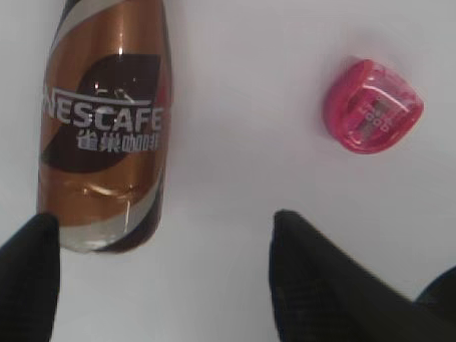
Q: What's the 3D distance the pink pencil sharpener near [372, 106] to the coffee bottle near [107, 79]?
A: About 12.4 centimeters.
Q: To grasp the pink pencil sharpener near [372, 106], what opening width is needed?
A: Close to 4.0 centimeters.
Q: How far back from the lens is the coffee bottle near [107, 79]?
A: Approximately 18.9 centimeters.
